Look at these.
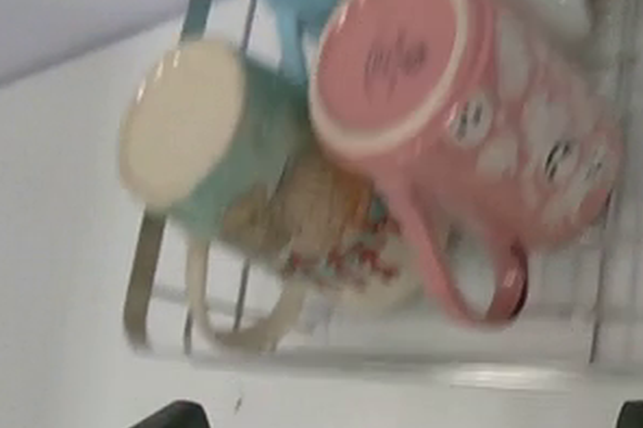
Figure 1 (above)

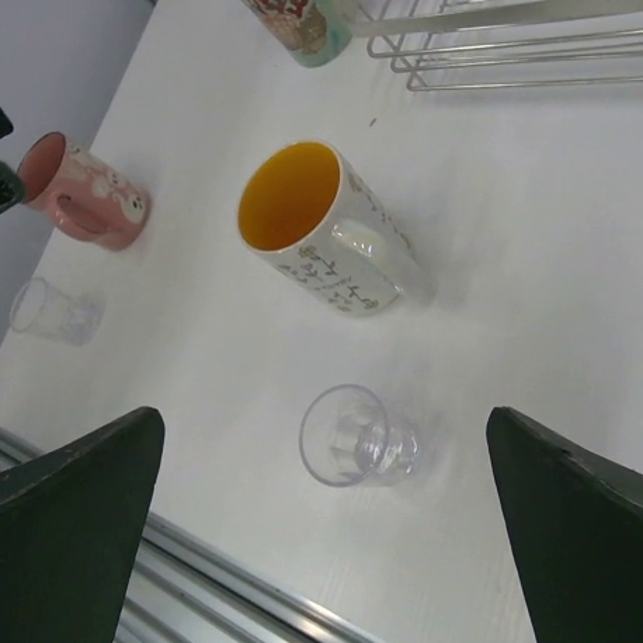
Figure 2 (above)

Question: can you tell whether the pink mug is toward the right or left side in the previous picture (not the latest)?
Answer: right

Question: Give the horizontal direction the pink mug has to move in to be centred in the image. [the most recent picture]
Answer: right

